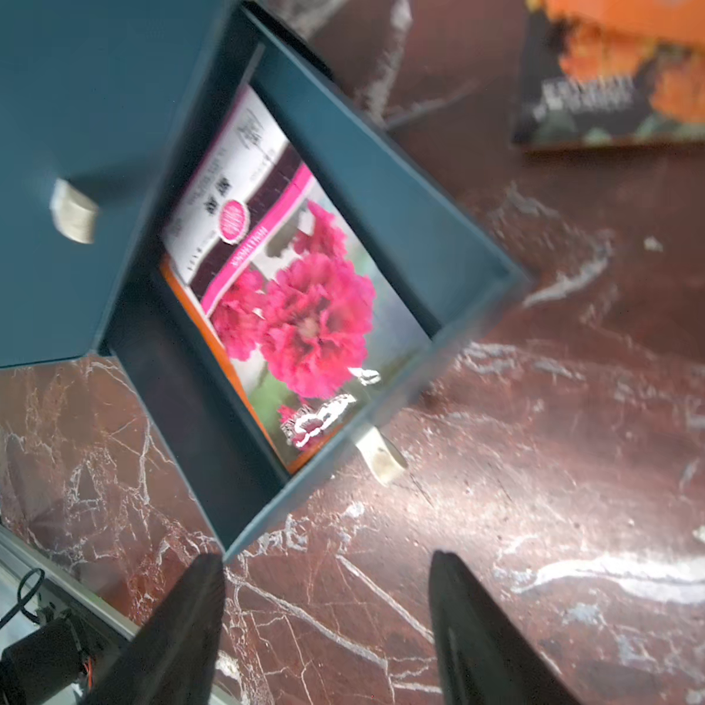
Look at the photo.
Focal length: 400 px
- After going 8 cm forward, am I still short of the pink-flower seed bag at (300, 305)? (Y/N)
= Y
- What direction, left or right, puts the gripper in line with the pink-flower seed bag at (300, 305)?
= left
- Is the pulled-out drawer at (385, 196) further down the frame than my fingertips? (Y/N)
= N
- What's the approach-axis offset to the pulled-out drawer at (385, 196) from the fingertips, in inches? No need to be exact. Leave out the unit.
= 6
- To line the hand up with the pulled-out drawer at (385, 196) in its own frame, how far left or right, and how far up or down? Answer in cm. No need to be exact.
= right 3 / up 6
